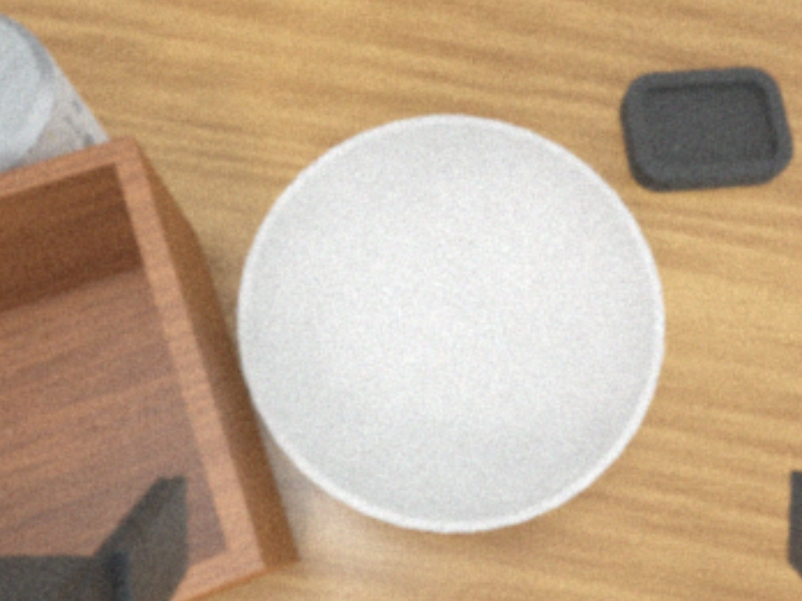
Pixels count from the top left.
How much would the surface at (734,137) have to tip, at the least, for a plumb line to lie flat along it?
90°
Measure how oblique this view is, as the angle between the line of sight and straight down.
15°
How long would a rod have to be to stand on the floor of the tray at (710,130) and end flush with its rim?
0.3 inches
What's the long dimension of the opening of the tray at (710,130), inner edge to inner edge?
2.5 inches
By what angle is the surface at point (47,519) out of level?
0°
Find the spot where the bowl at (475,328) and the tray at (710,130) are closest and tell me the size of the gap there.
2.2 inches
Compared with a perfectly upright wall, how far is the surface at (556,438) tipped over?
35°
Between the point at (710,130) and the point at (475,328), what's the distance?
6.1 inches
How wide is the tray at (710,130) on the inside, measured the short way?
1.7 inches
